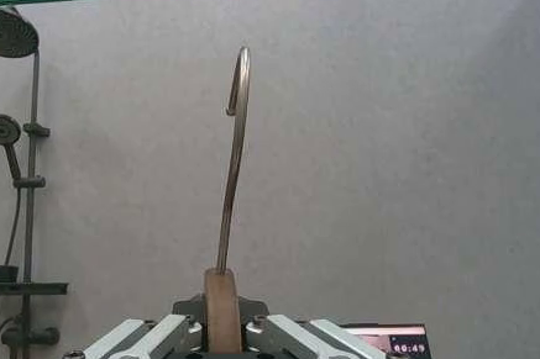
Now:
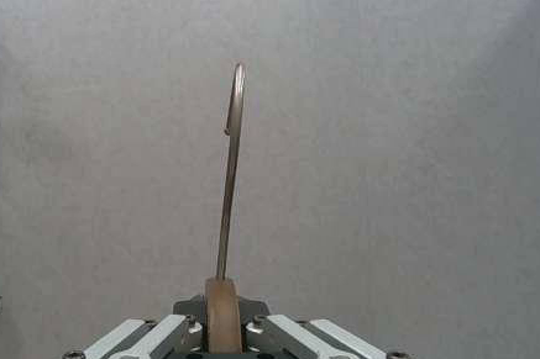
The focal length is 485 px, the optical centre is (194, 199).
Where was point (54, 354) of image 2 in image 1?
hidden
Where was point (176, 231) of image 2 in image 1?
[213, 221]
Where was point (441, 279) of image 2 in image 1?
[445, 253]
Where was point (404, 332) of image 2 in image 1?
[413, 299]
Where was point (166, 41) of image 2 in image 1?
[196, 54]
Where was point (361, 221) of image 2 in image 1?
[373, 206]
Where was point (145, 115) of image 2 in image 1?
[181, 121]
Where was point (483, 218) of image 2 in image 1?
[481, 199]
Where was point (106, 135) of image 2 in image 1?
[149, 140]
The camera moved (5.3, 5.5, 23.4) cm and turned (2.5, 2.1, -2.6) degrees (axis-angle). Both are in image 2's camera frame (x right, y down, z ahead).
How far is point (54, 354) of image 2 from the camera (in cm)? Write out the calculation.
In image 1: hidden, so can't triangulate
Depth by eye ≈ 137.1 cm
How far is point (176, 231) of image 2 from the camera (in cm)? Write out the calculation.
In image 1: (213, 221)
Lens distortion: small
Without the rotation = (213, 221) rotated by (-2.5, -2.1, 2.6) degrees = (194, 243)
Disparity in x = 194 - 176 = 18 px
Pixels from centre = 194 - 194 = 0 px
Depth = (focal length * move right - pixels from centre * move ahead) / disparity = (485 * 5.3 - 0 * 23.4) / 18 = (2570.5 - 0) / 18 = 2570.5 / 18 = 142.8 cm
